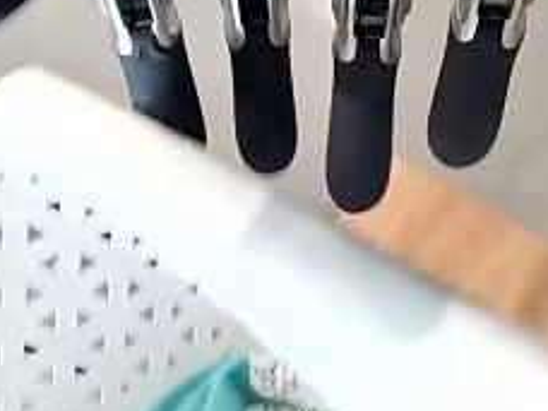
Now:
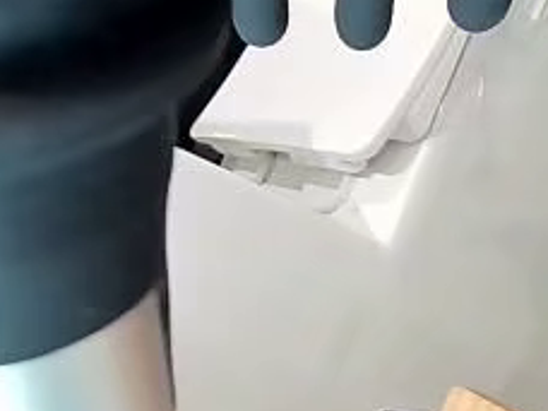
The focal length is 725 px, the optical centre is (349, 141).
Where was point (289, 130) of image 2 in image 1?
out of view
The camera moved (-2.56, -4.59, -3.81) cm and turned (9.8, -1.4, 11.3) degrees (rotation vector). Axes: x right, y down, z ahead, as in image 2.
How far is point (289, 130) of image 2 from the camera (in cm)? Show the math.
In image 1: out of view, so can't triangulate
Depth by eye ≈ 58.7 cm
